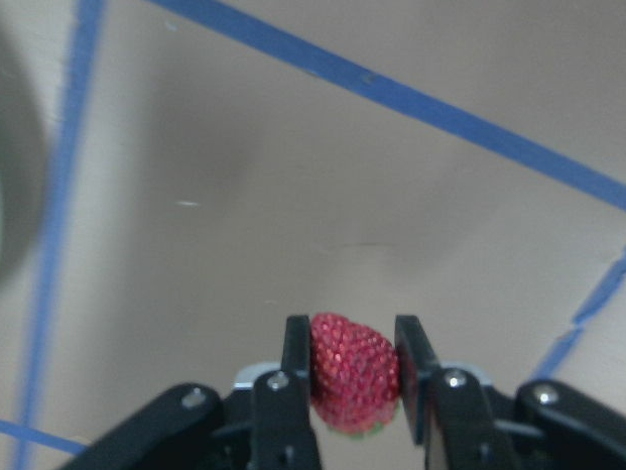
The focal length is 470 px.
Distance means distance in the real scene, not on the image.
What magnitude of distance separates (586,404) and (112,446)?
0.325 feet

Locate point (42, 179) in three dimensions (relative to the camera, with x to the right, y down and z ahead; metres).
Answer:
(-0.103, -0.021, 0.182)

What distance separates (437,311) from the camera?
0.21 meters

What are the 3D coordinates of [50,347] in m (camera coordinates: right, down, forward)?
(-0.120, 0.051, 0.217)

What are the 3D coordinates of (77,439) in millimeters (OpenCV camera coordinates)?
(-120, 104, 242)

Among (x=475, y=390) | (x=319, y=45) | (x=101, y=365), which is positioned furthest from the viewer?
(x=101, y=365)

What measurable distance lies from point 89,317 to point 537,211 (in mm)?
196

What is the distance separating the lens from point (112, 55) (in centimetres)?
16.1

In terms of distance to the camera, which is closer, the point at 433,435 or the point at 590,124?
the point at 433,435

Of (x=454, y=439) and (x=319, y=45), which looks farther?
(x=319, y=45)

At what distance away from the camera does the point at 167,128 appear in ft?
0.57

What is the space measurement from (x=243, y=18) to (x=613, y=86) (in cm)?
13.4

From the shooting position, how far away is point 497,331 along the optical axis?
0.707ft

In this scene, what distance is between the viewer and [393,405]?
0.13 meters

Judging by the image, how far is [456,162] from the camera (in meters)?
0.18

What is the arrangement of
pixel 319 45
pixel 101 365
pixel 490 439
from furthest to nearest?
pixel 101 365, pixel 319 45, pixel 490 439

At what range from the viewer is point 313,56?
0.536 feet

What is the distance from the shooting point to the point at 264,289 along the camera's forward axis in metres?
0.20

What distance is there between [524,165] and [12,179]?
19.7cm

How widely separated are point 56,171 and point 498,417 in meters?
0.17

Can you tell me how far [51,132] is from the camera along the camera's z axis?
0.571 feet

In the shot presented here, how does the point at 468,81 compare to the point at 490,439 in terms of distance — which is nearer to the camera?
the point at 490,439

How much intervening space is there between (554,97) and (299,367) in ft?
0.44
